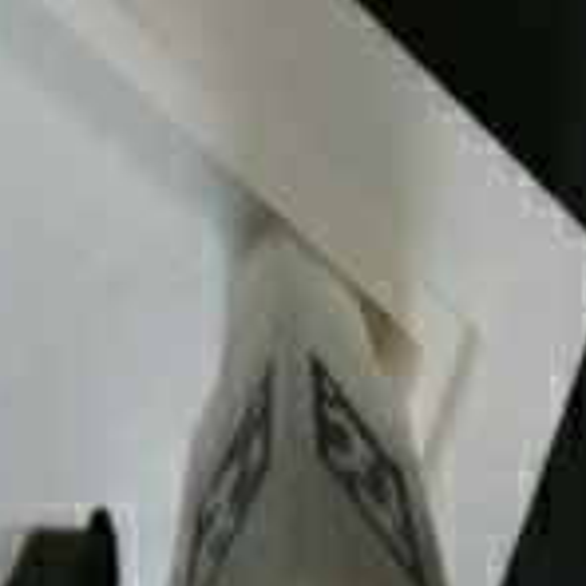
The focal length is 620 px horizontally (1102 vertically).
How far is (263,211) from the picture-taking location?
0.495 feet

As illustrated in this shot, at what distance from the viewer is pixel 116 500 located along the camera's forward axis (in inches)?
6.44

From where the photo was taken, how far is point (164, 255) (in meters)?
0.15

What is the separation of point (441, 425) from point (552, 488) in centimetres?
5.2

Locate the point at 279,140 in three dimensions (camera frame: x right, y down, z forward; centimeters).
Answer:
(-0.3, -1.7, 12.2)

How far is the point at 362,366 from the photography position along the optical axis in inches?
4.75

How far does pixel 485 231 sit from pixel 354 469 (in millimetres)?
51

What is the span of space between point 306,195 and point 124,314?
2.17 inches

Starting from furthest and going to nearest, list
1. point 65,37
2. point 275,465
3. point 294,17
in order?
point 65,37, point 294,17, point 275,465

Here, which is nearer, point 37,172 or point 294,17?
point 294,17

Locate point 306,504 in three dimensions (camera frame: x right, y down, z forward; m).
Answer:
(0.002, 0.014, 0.074)

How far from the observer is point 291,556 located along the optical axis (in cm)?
6.7

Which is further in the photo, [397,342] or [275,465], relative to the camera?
[397,342]

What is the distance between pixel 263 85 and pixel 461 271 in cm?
4.6

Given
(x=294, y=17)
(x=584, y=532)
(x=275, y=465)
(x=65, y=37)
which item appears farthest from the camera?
(x=584, y=532)

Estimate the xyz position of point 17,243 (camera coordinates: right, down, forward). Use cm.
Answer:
(-6.4, -0.7, 15.2)

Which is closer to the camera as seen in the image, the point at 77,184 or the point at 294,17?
the point at 294,17

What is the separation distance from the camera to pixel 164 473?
162 millimetres

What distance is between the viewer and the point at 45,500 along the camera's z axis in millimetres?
163

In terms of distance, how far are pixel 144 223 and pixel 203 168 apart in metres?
0.02

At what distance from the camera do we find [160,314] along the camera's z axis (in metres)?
0.15

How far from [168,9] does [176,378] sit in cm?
5.8

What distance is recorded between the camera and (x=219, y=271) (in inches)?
6.04
